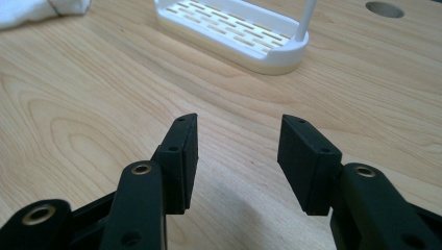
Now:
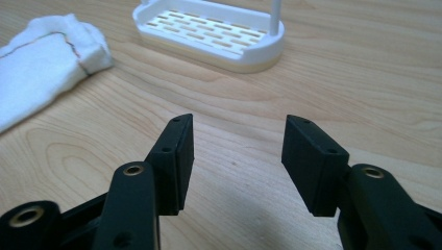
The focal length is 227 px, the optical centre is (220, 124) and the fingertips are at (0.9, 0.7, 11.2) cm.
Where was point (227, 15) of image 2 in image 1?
[252, 14]
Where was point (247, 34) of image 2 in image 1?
[269, 36]
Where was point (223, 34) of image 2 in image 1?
[245, 32]
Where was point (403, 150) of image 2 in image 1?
[415, 169]
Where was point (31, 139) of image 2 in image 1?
[34, 110]
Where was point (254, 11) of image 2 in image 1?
[279, 15]
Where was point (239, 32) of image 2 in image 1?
[261, 33]
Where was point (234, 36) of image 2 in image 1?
[256, 36]
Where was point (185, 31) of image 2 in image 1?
[206, 23]
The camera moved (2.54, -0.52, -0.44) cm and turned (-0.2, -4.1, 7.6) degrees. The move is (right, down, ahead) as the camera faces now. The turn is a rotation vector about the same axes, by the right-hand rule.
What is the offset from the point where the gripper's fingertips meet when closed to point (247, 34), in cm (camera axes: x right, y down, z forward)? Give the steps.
In image 1: (269, 36)
Lens distortion: small
Corrected for the turn = (269, 36) rotated by (0.2, 4.1, -7.6) degrees = (274, 27)
Disparity in x = 274 − 247 = 27 px
Pixels from centre = 274 − 220 = 54 px
Depth = (focal length × move right − pixels from centre × move ahead) ÷ disparity = (227 × 2.54 − 54 × (-0.44)) ÷ 27 = (576.58 − (-23.76)) ÷ 27 = 600.34 ÷ 27 = 22.2 cm
Right of the camera = (x − centre x) × depth ÷ focal length = (247 − 220) × 22.2 ÷ 227 = 2.6 cm
Down from the camera = (y − centre y) × depth ÷ focal length = (34 − 124) × 22.2 ÷ 227 = -8.8 cm
Offset = (right, down, depth) − fingertips = (2.6, -8.8, 22.2) − (0.9, 0.7, 11.2) = (1.7, -9.5, 11.0) cm
Would closing now pinch that exact spot? no
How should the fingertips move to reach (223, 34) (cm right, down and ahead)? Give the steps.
In image 1: (245, 32)
Lens distortion: small
Corrected for the turn = (245, 32) rotated by (0.2, 4.1, -7.6) degrees = (249, 27)
Disparity in x = 249 − 223 = 26 px
Pixels from centre = 249 − 220 = 29 px
Depth = (focal length × move right − pixels from centre × move ahead) ÷ disparity = (227 × 2.54 − 29 × (-0.44)) ÷ 26 = (576.58 − (-12.76)) ÷ 26 = 589.34 ÷ 26 = 22.7 cm
Right of the camera = (x − centre x) × depth ÷ focal length = (223 − 220) × 22.7 ÷ 227 = 0.3 cm
Down from the camera = (y − centre y) × depth ÷ focal length = (34 − 124) × 22.7 ÷ 227 = -9.0 cm
Offset = (right, down, depth) − fingertips = (0.3, -9.0, 22.7) − (0.9, 0.7, 11.2) = (-0.6, -9.7, 11.5) cm
Would closing now pinch that exact spot? no
